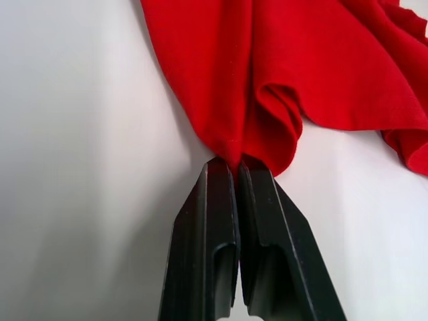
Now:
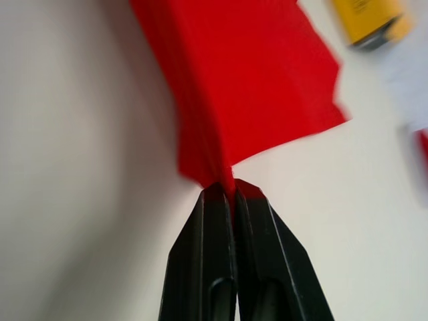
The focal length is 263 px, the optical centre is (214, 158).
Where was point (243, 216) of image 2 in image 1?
on the gripper
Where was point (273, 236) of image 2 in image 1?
on the gripper
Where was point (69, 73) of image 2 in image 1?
out of view
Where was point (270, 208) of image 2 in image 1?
on the gripper
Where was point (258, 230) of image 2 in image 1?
on the gripper
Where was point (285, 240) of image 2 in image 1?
on the gripper
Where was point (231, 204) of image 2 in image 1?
on the gripper
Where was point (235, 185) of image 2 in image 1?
on the gripper
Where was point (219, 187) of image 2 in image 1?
on the gripper
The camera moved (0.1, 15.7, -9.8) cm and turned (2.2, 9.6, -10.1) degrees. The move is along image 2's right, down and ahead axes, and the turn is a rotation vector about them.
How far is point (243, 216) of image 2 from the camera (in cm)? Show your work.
Match in image 1: it moves with the camera, so can't triangulate
Estimated depth ≈ 7.1 cm
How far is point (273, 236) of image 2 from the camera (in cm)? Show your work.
Match in image 1: it moves with the camera, so can't triangulate
Estimated depth ≈ 6.5 cm
